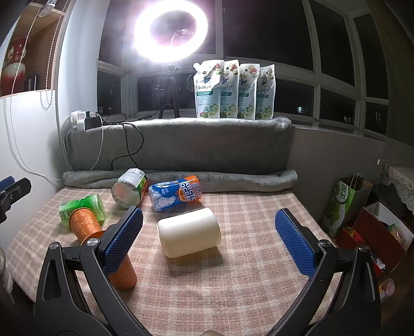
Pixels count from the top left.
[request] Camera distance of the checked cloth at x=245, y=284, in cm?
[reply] It's 18.5 centimeters away.
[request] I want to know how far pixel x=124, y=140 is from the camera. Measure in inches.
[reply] Close to 17.7 inches.
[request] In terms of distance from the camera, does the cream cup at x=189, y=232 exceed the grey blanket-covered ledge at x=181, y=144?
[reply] no
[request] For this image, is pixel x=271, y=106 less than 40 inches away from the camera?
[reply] yes
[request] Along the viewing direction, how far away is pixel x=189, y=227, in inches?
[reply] Maybe 9.2 inches.
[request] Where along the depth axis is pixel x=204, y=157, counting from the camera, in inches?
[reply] Around 18.6 inches.
